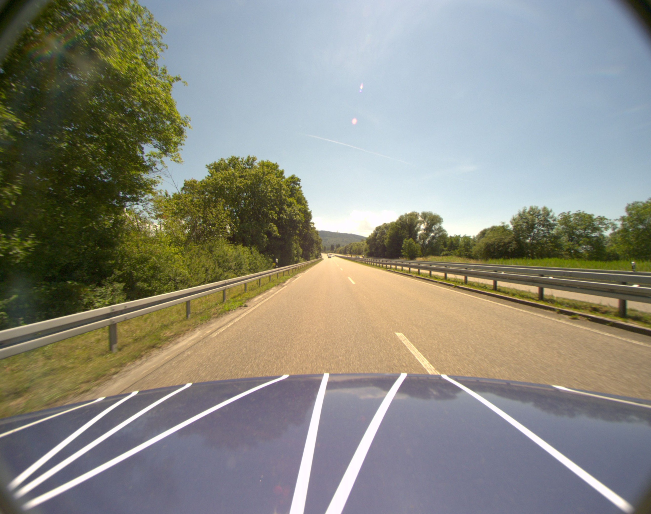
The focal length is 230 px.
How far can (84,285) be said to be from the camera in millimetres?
6409

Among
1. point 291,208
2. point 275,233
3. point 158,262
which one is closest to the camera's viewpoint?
point 158,262

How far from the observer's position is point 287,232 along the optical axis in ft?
93.1

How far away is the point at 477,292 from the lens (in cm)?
876

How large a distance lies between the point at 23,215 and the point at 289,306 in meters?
6.11

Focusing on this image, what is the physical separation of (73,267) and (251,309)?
4702 mm

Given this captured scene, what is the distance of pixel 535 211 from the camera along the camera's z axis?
101ft

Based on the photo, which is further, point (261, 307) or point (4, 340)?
point (261, 307)

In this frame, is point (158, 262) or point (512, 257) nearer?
point (158, 262)

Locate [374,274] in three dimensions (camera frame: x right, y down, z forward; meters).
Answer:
(4.00, 1.25, 19.18)

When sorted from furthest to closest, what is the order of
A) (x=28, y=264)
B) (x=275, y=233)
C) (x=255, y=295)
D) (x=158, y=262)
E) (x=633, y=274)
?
(x=275, y=233) > (x=633, y=274) > (x=255, y=295) > (x=158, y=262) > (x=28, y=264)

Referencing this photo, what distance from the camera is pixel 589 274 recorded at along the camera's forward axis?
17.9 meters

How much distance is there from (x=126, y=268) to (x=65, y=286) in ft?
6.02

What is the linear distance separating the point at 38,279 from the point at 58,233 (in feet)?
3.51

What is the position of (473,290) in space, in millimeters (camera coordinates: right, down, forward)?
(6268, 1339, 9790)

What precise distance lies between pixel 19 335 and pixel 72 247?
2.23 meters

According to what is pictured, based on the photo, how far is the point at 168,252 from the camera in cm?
1101

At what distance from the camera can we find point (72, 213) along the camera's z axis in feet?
20.2

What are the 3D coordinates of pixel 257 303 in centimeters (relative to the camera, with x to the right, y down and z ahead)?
(-254, 161, 838)

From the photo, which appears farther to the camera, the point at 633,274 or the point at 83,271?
the point at 633,274

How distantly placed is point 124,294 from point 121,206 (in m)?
2.88

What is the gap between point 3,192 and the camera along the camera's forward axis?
163 inches

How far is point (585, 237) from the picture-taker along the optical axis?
49.4m
